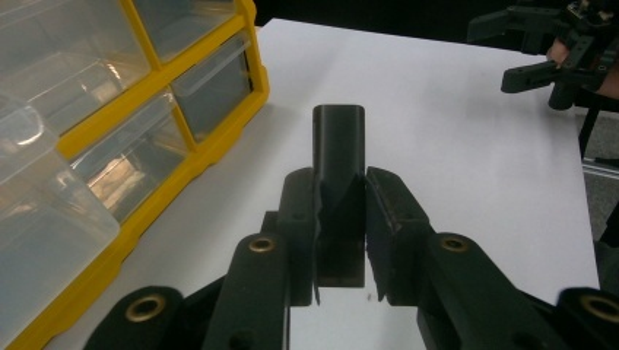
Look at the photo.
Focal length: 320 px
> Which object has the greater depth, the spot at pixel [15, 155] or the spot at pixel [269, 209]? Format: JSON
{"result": "spot at pixel [269, 209]"}
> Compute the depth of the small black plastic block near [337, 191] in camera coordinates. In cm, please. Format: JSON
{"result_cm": 9.3}
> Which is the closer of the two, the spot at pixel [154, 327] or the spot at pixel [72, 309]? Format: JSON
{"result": "spot at pixel [154, 327]"}
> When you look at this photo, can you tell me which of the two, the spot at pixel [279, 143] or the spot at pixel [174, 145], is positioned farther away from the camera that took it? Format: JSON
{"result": "spot at pixel [279, 143]"}
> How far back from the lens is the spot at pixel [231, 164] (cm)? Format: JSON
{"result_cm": 35.4}
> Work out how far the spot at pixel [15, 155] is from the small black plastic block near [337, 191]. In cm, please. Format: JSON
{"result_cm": 10.1}
